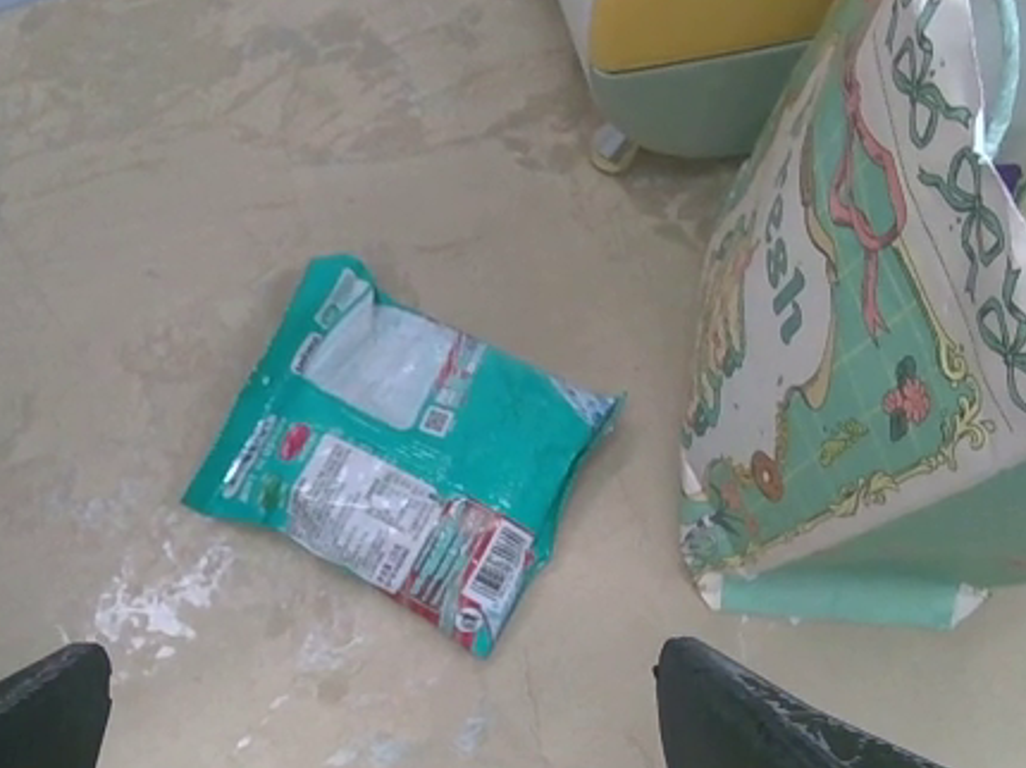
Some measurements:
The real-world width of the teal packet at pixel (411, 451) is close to 14.8cm.
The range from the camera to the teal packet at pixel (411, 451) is 39.6cm.
